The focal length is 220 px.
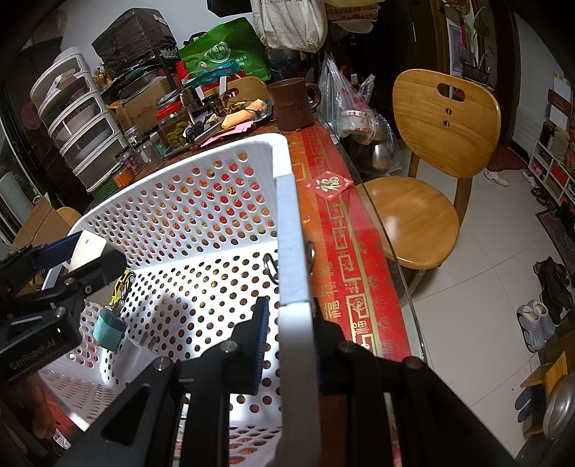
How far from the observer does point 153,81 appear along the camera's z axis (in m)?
0.660

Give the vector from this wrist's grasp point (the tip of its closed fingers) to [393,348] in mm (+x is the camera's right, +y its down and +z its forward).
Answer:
(90, 48, 25)

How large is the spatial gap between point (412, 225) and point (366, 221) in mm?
550

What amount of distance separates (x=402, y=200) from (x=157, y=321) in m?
0.840

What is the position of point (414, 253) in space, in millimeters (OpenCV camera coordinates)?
(409, 21, 611)

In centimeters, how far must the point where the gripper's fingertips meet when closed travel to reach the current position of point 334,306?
7.9

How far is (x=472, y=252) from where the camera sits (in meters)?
0.894

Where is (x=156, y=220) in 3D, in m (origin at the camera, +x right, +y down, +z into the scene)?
(-0.146, -0.031, 0.219)

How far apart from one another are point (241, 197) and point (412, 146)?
764 millimetres

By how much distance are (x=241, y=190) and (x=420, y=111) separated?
0.747 m

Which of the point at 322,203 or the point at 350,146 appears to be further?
the point at 350,146

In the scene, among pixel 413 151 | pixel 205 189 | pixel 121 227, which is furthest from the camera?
pixel 413 151

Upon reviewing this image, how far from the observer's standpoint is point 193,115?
1.752 feet

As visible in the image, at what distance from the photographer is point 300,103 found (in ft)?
1.341

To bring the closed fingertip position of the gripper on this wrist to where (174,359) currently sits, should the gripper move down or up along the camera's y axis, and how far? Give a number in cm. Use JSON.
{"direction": "down", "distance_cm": 7.7}

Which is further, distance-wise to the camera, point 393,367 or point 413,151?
point 413,151

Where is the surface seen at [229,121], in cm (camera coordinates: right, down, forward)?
(-14.5, -32.7, 49.6)

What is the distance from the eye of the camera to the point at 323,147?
1.227 ft

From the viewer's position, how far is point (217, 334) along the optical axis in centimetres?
19.2

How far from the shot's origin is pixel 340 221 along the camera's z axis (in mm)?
253

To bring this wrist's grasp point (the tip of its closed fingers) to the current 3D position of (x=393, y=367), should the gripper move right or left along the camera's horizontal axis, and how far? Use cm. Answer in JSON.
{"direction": "right", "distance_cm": 4.0}

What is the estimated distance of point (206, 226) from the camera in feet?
0.743

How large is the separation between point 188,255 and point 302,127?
1.256 ft

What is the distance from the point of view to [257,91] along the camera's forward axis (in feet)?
2.635

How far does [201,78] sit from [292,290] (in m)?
1.156

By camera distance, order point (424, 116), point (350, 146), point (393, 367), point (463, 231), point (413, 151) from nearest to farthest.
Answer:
point (393, 367), point (424, 116), point (413, 151), point (350, 146), point (463, 231)

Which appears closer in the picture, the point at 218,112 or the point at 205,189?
the point at 205,189
